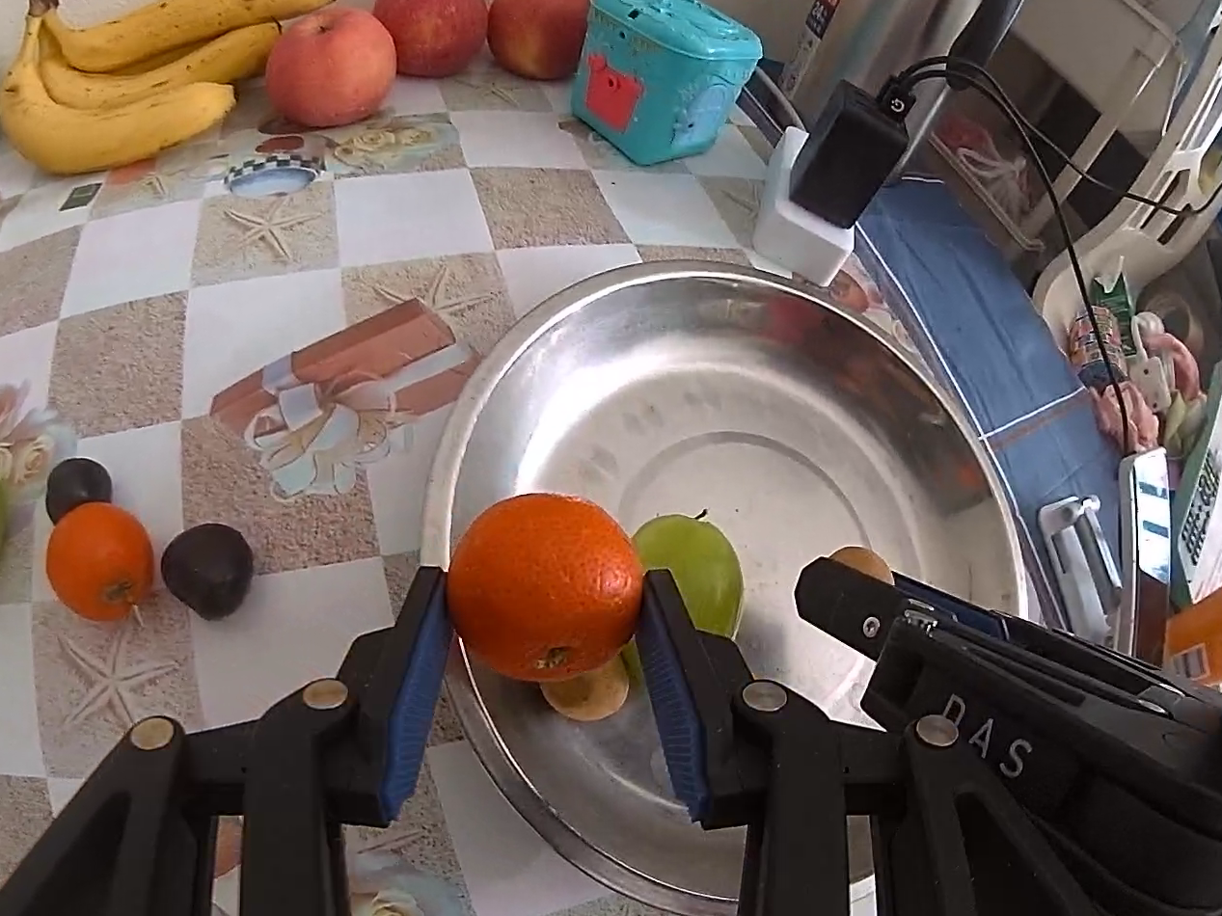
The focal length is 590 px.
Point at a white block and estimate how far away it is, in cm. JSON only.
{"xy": [801, 236], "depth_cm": 27.0}
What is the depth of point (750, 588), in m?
0.20
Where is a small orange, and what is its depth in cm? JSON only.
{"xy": [99, 561], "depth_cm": 13.2}
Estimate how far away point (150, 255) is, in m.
0.22
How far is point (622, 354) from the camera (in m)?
0.22
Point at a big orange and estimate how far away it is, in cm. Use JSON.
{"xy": [545, 585], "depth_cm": 10.2}
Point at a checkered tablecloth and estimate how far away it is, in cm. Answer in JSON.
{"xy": [382, 229], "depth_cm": 24.6}
